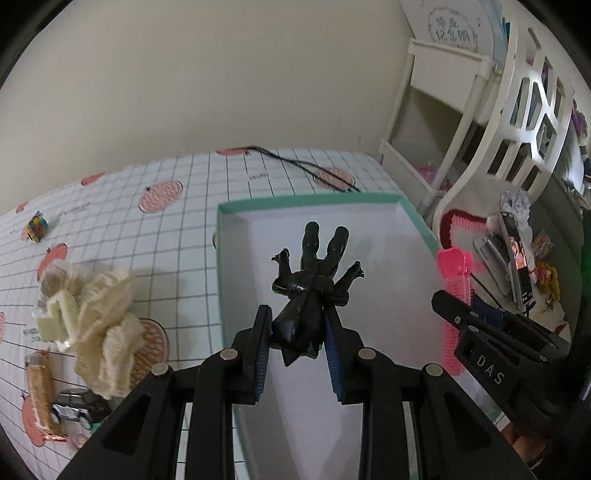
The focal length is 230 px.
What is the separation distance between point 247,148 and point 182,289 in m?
0.28

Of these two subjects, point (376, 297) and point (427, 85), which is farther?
point (427, 85)

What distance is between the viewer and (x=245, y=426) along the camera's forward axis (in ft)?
0.42

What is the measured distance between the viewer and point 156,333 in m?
0.16

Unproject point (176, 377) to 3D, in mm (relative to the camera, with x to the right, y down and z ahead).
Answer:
(-45, 47, 68)

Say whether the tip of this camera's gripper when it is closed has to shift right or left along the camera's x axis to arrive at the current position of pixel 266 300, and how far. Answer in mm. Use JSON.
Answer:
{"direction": "left", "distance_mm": 24}

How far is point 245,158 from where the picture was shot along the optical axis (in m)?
0.34

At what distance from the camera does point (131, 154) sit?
0.36 m

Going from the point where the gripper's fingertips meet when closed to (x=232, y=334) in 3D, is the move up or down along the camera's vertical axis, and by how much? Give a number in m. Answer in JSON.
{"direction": "down", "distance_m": 0.030}

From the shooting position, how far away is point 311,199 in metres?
0.25

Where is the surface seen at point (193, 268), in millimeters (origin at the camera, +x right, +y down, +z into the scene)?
(-100, 15, 208)

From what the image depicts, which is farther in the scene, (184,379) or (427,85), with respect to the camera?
(427,85)

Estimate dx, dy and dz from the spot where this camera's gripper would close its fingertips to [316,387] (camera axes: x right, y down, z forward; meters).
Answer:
(0.017, 0.068, 0.021)

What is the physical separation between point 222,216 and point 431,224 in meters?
0.38

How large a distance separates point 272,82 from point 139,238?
35.5 cm

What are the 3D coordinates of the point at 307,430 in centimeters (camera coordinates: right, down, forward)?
(0.9, 13.0, 13.0)

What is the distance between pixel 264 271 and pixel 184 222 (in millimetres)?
119

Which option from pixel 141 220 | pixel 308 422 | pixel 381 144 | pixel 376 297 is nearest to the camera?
pixel 308 422

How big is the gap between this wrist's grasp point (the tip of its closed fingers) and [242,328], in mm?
68

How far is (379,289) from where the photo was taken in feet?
0.70

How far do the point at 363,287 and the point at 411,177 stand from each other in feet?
1.02

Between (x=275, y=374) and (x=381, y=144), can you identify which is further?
(x=381, y=144)

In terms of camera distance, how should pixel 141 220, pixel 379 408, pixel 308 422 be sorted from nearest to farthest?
pixel 379 408
pixel 308 422
pixel 141 220

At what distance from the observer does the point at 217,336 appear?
0.560 ft

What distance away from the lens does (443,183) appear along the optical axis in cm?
33.1

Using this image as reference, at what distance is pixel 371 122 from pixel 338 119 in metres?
0.08

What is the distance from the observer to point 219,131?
1.287 feet
